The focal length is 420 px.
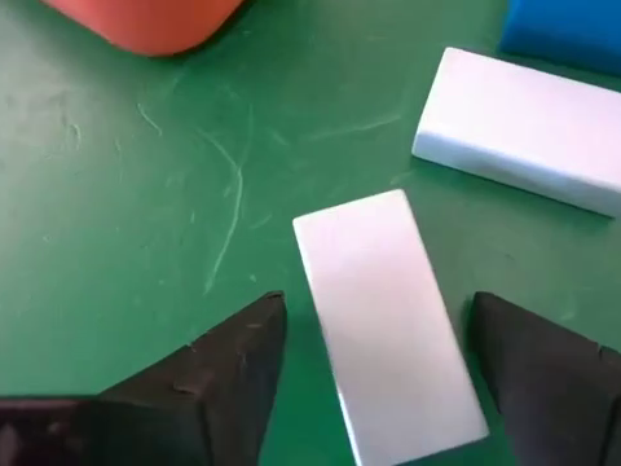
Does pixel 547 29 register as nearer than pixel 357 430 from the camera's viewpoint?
No

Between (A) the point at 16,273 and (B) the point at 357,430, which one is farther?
(A) the point at 16,273

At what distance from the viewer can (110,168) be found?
0.407ft

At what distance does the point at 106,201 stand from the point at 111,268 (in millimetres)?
20

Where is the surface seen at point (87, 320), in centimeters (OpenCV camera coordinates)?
(-5.8, 2.3, 11.2)

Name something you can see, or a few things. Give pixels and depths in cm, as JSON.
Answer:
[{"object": "pale mint block", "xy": [384, 325], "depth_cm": 8.9}]

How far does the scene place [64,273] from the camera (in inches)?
4.60

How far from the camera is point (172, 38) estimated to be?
126 millimetres

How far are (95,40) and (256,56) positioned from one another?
0.175 feet

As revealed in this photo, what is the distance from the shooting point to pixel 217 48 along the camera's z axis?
13.2cm

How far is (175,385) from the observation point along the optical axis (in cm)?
6.3

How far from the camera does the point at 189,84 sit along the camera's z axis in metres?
0.129

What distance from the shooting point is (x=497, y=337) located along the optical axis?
0.088m

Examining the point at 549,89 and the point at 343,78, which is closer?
the point at 549,89

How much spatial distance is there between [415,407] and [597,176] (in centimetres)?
6.8

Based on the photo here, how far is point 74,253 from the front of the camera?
0.387 feet

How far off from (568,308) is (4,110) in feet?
0.558

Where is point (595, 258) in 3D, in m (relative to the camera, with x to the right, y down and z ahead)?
(0.072, 0.006, 0.100)
